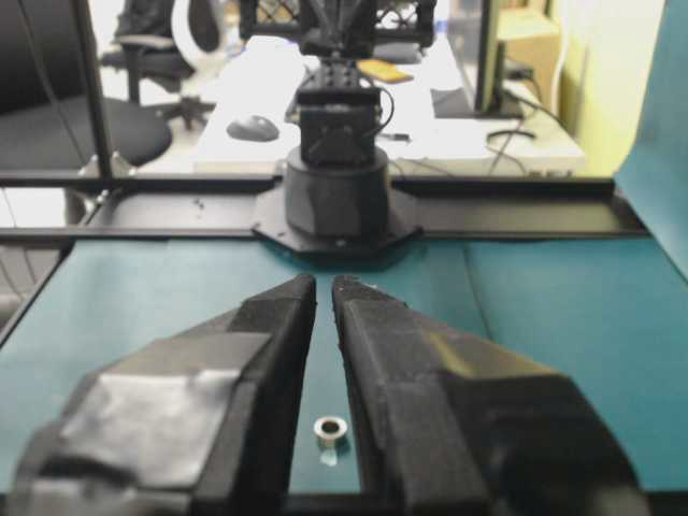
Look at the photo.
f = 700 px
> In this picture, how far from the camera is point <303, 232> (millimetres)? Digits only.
763
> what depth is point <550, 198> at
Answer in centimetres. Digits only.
89.5
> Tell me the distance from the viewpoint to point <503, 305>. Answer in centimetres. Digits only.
67.8
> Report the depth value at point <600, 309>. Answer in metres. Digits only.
0.672
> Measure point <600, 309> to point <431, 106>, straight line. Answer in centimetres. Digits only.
68.1
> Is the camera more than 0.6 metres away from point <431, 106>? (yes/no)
Yes
